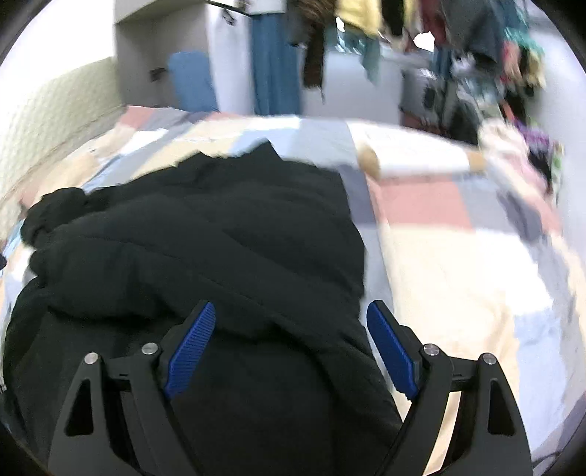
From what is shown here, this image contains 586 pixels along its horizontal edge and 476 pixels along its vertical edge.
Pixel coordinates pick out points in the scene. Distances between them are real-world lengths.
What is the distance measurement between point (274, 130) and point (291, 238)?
55.9cm

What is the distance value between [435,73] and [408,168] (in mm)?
1923

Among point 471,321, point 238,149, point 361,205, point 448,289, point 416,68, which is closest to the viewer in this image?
point 471,321

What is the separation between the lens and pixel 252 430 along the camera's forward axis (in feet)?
0.366

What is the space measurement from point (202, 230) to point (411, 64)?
2.342m

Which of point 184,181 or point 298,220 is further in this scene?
point 184,181

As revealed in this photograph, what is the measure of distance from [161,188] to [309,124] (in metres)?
0.513

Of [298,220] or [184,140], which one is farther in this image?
[184,140]

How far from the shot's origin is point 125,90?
2.778 ft

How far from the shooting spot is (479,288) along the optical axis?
234 mm

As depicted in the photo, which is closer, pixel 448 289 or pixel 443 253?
pixel 448 289

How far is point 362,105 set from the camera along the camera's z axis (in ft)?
6.062

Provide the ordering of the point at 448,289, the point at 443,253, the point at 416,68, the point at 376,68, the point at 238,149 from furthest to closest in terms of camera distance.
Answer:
the point at 416,68 → the point at 376,68 → the point at 238,149 → the point at 443,253 → the point at 448,289

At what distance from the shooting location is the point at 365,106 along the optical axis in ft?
6.069

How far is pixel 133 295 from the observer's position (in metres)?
0.145

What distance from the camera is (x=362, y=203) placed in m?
0.355

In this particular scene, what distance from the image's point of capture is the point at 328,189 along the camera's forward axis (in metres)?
0.296

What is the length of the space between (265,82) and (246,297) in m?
2.131

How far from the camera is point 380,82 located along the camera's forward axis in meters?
1.650

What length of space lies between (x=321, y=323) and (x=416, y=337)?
0.087 meters

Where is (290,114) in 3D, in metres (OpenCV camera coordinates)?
(-0.025, -1.172, 1.939)

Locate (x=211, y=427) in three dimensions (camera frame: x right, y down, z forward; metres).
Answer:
(-0.056, 0.131, 0.109)

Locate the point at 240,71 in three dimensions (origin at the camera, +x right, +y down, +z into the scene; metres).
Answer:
(-0.413, -1.350, 1.446)
